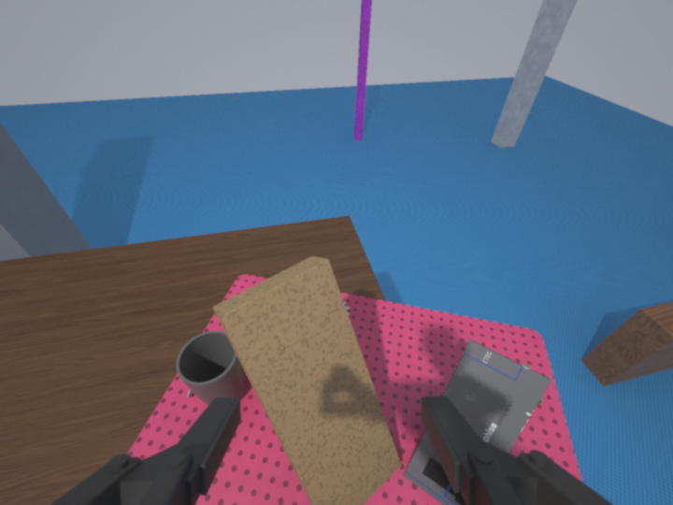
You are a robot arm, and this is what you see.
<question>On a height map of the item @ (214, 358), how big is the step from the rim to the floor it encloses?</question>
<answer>3.4 inches</answer>
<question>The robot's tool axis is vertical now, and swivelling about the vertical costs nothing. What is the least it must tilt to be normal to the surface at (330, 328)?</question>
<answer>58 degrees</answer>
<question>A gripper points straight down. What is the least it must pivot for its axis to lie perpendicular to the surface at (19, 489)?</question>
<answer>0 degrees</answer>
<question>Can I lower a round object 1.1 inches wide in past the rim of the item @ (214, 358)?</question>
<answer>yep</answer>
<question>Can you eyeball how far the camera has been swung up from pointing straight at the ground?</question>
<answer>46 degrees</answer>
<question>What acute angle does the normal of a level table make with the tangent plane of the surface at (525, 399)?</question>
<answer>34 degrees</answer>
